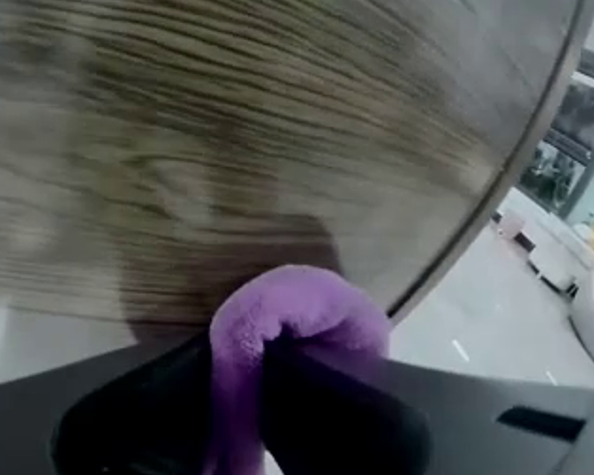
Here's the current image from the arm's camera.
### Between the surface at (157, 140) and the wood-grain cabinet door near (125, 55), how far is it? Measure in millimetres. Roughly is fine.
~21 mm

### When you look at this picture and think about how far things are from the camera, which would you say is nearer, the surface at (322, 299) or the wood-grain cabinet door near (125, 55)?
the wood-grain cabinet door near (125, 55)

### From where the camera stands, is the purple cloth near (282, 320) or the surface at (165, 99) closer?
the surface at (165, 99)

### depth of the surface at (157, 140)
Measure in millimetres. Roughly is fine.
~58 mm

